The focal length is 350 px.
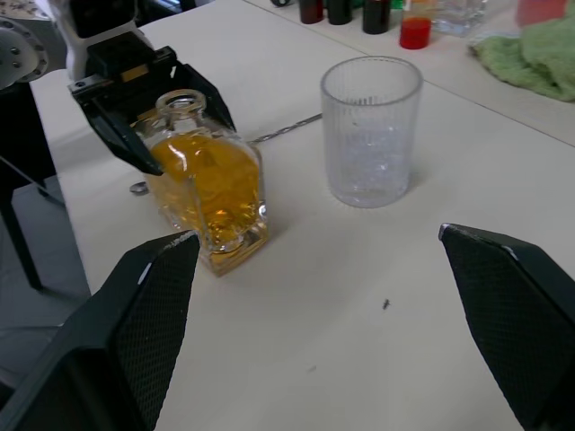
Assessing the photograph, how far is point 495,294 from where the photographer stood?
77 mm

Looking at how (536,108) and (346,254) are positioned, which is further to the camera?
(536,108)

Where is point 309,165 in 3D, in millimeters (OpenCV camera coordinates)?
(20, -42, 328)

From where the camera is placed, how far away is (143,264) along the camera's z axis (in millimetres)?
71

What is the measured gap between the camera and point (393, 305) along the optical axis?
22.6cm

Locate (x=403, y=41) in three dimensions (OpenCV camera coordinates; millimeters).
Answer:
(149, -219, 453)

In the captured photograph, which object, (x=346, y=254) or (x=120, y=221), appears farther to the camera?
(x=120, y=221)

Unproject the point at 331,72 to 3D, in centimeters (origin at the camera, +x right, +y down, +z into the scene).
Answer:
(3.1, -10.0, 25.2)

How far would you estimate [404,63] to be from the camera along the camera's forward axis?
25.2 cm

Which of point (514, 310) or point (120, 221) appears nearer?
point (514, 310)

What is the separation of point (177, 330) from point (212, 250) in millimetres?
156

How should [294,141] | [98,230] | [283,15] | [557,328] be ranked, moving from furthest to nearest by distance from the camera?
[283,15]
[294,141]
[98,230]
[557,328]

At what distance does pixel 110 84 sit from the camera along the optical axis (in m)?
0.229

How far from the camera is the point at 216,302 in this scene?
0.243m

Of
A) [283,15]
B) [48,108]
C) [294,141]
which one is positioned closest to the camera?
[294,141]

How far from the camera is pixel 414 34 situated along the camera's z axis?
0.440 metres

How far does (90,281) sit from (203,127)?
0.151 metres

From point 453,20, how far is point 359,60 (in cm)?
28.4

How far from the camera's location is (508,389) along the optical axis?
0.075 m

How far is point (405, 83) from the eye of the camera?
0.833 feet

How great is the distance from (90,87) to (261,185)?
0.125 metres

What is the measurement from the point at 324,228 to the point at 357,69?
0.401 feet

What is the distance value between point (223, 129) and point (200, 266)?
105mm
